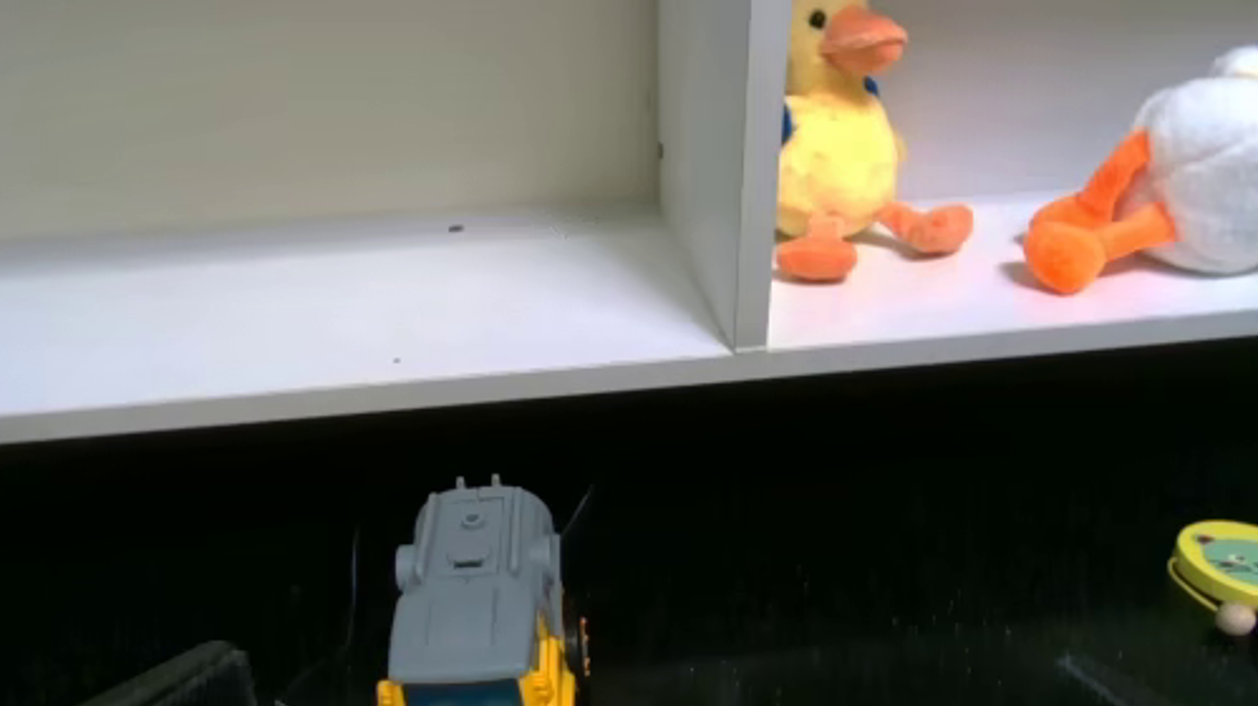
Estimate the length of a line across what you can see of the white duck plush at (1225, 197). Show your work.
Physical span ~ 7.9 cm
Endpoints: (1214, 73), (1232, 272)
Apparent span = sqrt((1232 - 1214)**2 + (272 - 73)**2) = 200 px
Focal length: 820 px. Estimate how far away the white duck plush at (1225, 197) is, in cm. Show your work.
Distance from the camera = focal length * physical span / apparent span = 820 * 7.9 / 200 = 32.4 cm
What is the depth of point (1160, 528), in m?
0.344
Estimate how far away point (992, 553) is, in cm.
33.5
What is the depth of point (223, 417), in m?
0.295
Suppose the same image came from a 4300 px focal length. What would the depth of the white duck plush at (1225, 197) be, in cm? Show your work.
Distance from the camera = focal length * physical span / apparent span = 4300 * 7.9 / 200 = 169.8 cm
